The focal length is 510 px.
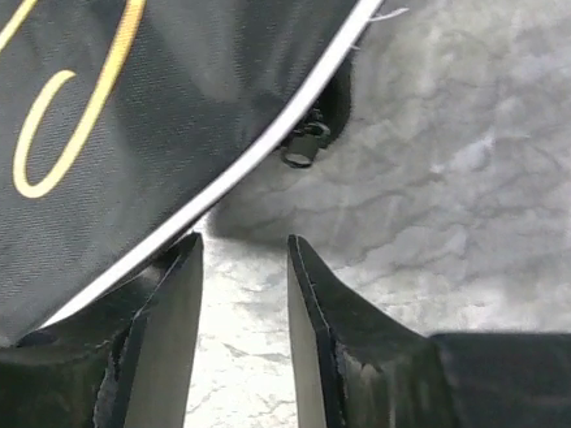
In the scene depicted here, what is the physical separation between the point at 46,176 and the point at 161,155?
0.038 metres

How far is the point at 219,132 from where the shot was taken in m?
0.127

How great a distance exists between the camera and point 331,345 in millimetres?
75

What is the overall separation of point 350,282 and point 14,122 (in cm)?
10.9

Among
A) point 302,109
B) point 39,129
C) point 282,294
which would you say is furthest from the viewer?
point 282,294

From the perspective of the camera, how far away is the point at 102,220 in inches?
5.66

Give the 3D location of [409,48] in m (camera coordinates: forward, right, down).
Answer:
(0.127, 0.031, -0.041)

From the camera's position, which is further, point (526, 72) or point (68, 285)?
point (68, 285)

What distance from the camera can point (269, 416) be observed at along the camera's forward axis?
0.610ft

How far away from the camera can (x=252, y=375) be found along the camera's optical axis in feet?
0.587

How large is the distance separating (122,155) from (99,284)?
0.035 m

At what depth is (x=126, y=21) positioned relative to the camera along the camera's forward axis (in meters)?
0.123

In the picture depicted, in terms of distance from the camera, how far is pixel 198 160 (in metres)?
0.131

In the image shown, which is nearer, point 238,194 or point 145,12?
point 145,12

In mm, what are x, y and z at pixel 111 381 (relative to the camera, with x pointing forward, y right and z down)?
(67, -23, 22)

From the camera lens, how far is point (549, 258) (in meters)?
0.145

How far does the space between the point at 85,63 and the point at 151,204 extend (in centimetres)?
4.1

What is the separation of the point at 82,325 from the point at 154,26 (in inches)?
2.98

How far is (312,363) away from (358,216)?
7.2 cm

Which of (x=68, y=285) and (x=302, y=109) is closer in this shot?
(x=302, y=109)

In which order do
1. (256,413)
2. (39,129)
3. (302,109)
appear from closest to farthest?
(302,109) < (39,129) < (256,413)

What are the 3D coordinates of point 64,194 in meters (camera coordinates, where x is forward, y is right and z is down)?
(0.144, -0.064, -0.006)

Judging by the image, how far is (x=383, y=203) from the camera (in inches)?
5.72
